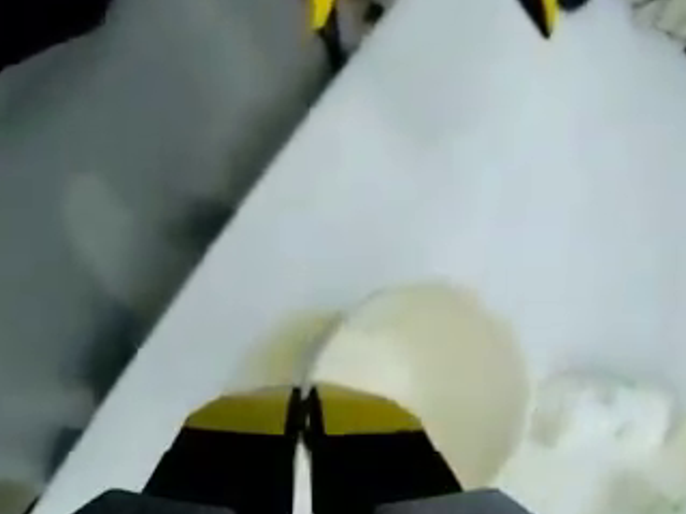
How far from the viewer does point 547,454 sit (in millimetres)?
308

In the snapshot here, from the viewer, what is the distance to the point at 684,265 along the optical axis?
0.362m

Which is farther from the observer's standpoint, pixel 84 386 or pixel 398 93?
pixel 398 93

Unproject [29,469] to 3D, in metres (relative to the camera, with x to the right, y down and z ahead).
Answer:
(-0.211, 0.162, 0.241)

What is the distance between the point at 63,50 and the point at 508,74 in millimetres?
350

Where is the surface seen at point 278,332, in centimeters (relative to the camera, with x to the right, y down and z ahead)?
(-4.1, 5.0, 29.7)

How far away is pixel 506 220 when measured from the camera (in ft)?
1.107

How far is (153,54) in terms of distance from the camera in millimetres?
225

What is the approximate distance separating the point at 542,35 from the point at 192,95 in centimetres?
23.1

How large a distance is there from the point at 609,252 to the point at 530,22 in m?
0.234

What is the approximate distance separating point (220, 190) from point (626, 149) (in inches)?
14.72

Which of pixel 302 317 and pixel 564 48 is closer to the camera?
pixel 302 317

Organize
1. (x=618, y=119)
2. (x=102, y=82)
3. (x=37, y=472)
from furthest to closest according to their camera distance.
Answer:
(x=618, y=119), (x=37, y=472), (x=102, y=82)

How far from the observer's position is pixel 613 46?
40.1 centimetres

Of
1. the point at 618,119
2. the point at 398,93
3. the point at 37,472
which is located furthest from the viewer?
the point at 618,119

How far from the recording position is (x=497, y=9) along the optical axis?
382 millimetres

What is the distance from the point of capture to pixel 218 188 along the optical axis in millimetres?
324

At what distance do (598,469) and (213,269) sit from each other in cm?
34.9

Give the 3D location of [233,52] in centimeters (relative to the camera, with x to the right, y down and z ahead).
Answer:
(-7.0, -13.1, 26.8)

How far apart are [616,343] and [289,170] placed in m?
0.304

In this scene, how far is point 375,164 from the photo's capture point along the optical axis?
329 millimetres

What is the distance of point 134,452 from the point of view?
26.5 cm

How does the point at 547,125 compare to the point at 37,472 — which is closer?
the point at 37,472
